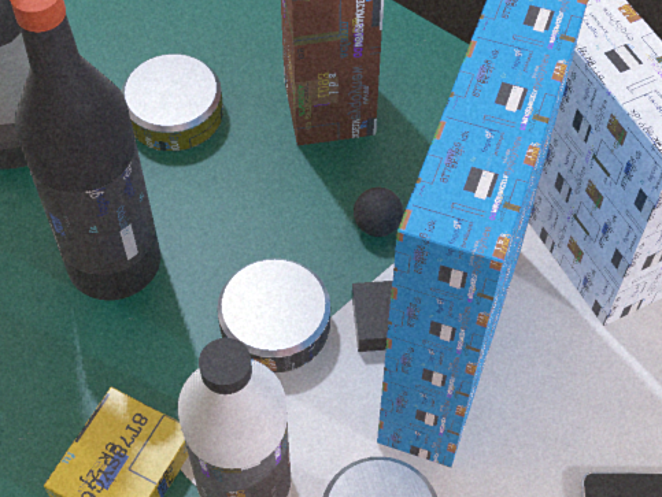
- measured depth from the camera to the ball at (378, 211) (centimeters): 91.9
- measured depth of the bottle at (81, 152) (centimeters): 75.9
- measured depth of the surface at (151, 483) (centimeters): 80.8
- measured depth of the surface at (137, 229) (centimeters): 86.2
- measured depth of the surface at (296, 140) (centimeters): 99.3
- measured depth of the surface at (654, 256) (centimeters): 83.8
